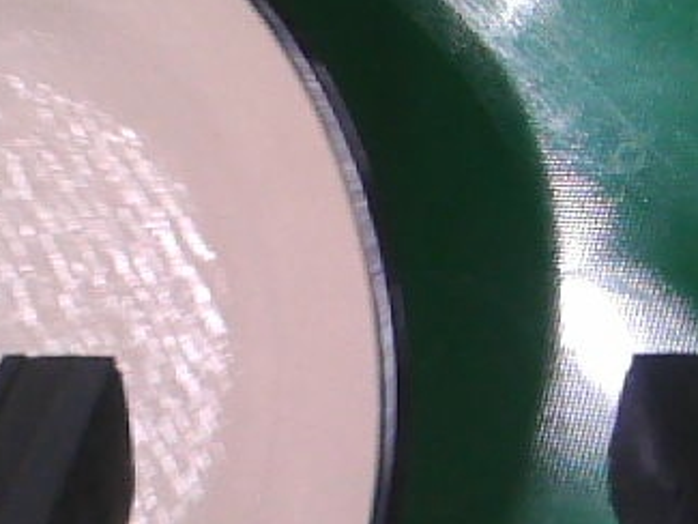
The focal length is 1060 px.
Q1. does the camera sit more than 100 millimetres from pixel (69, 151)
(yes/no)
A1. Yes

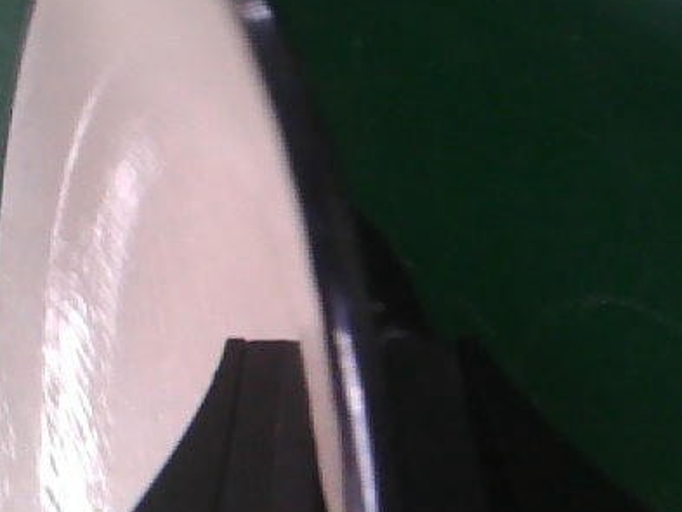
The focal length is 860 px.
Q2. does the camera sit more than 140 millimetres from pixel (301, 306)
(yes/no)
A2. No

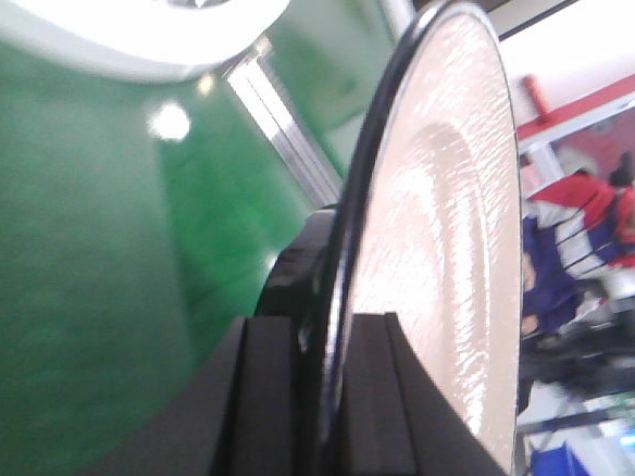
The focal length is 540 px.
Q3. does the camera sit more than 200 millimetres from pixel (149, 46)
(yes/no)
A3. Yes

